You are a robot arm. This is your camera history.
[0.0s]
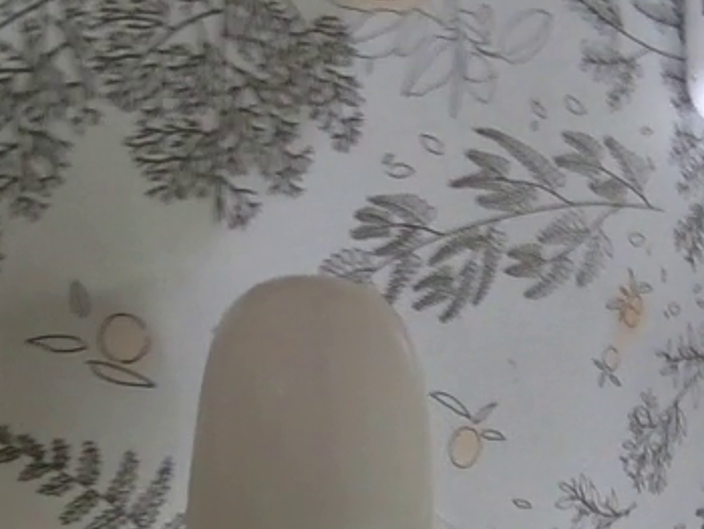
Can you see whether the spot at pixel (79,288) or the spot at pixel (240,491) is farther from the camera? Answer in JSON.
{"estimate": "spot at pixel (79,288)"}
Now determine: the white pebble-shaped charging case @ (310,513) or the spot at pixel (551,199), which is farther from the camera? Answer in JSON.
{"estimate": "spot at pixel (551,199)"}
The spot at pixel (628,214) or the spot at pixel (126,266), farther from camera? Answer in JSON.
{"estimate": "spot at pixel (628,214)"}
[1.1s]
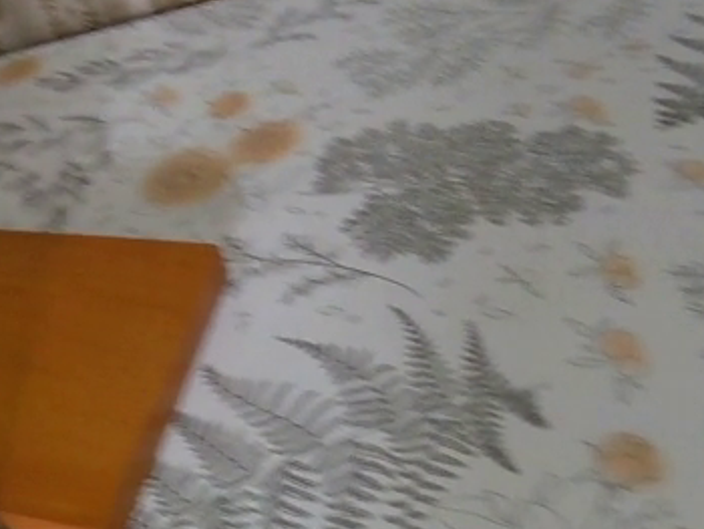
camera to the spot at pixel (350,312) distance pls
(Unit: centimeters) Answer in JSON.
{"estimate_cm": 29.3}
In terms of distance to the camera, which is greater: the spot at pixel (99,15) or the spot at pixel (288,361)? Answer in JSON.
{"estimate": "spot at pixel (99,15)"}
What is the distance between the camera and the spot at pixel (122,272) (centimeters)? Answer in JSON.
{"estimate_cm": 29.7}
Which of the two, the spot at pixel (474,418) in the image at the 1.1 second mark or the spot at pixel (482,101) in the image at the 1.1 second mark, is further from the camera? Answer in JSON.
{"estimate": "spot at pixel (482,101) in the image at the 1.1 second mark"}
